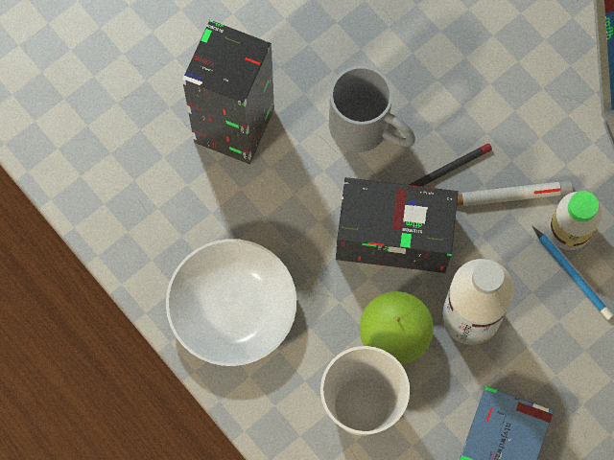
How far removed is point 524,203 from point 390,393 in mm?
262

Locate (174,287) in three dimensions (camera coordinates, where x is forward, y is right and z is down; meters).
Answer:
(1.762, -0.140, 0.061)

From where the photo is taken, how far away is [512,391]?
1762 mm

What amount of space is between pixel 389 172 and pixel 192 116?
0.232m

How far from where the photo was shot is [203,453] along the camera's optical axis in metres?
2.435

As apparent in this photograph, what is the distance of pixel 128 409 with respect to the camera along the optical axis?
2.453 meters

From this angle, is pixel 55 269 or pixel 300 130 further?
pixel 55 269

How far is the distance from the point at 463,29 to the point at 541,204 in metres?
0.221

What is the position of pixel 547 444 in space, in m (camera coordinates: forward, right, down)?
(1.747, 0.252, 0.225)

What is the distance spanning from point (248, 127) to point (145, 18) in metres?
0.234

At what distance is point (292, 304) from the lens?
1756mm

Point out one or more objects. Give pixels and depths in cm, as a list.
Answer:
- mug (364, 104): 184.7 cm
- marker (515, 193): 180.8 cm

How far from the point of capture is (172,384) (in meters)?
2.463

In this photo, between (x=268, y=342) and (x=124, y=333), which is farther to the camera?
(x=124, y=333)

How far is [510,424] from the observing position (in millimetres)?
1725

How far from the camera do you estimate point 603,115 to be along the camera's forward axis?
6.010 feet

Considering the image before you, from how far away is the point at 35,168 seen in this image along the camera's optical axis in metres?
1.829
